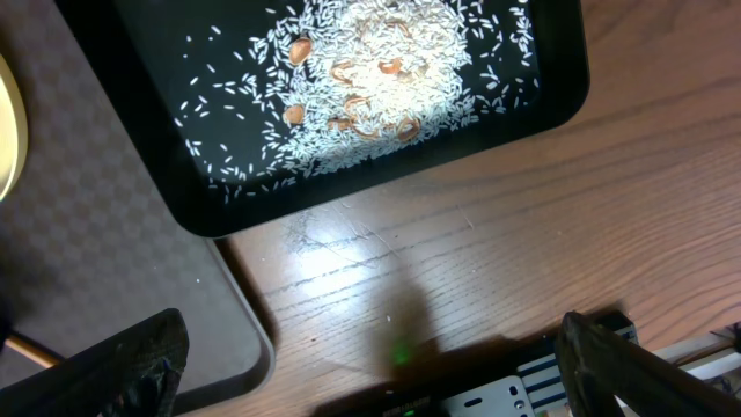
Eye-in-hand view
The lateral shift required before the jaws line up with the black tray located at column 210, row 218 is 0.113 m left.
Along the tool axis, the black tray located at column 210, row 218 sits beyond the tool tip by 0.167 m.
